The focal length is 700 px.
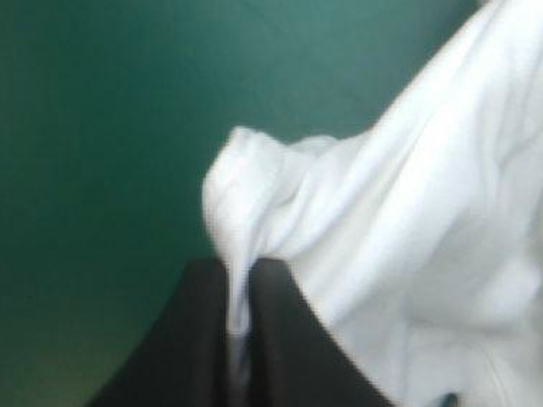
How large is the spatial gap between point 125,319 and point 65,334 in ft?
0.101

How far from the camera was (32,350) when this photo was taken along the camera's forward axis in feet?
1.155

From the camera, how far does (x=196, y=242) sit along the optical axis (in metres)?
0.347

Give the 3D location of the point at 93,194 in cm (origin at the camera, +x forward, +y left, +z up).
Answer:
(35.2, 8.9, 0.4)

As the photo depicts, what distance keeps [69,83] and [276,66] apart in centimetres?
10.7

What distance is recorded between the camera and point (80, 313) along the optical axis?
351 mm

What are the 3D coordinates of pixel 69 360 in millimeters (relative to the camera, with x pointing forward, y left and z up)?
(350, 98, -76)

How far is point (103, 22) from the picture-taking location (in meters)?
0.353

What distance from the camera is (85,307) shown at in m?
0.351

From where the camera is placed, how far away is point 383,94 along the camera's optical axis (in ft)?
1.117

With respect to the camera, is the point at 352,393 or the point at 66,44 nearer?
the point at 352,393

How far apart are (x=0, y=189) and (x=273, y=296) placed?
290 millimetres

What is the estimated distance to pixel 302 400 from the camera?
0.257 feet

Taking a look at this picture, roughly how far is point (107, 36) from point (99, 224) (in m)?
0.096

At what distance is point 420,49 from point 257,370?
0.271 meters

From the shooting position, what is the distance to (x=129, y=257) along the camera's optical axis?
35.0 cm

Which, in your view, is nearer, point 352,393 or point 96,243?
point 352,393

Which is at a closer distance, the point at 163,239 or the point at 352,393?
the point at 352,393

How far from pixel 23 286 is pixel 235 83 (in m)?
0.146

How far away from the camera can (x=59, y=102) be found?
1.163ft

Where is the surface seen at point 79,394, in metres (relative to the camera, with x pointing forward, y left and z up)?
(0.349, 0.092, -0.091)
